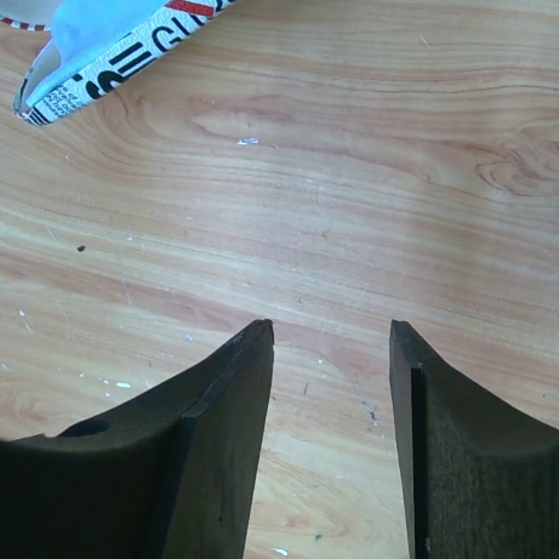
### how much do we shift the wrist sideways to center the fingers on the light-blue cloth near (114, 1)
0.078 m to the left

### Along the gripper's pointing direction, would the light-blue cloth lie beyond a 0.047 m advance? Reply YES or NO.
YES

